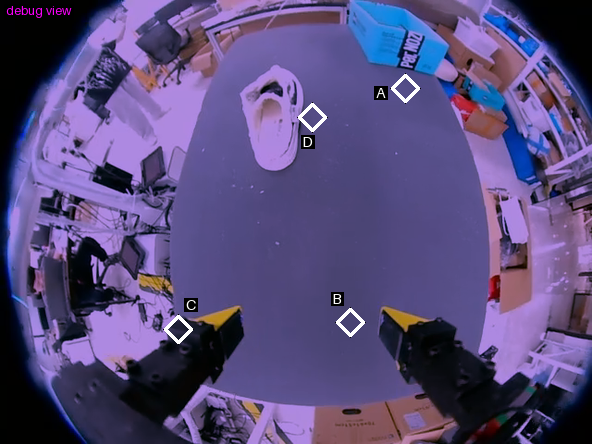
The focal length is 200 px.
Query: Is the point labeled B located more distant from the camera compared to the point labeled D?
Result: No.
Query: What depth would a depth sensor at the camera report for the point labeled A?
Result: 13.6 inches.
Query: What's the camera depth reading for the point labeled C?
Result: 2.4 inches.
